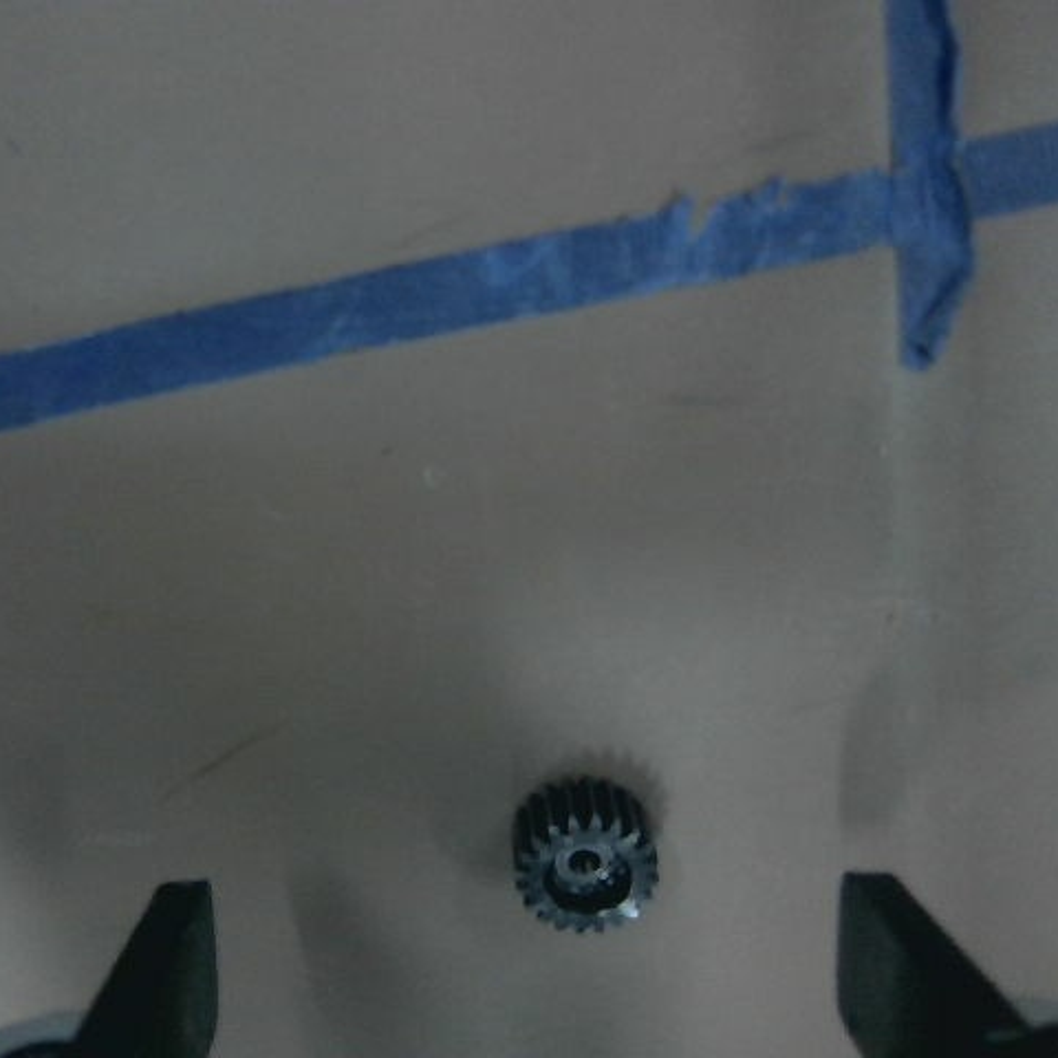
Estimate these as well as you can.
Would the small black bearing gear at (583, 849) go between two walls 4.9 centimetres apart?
Yes
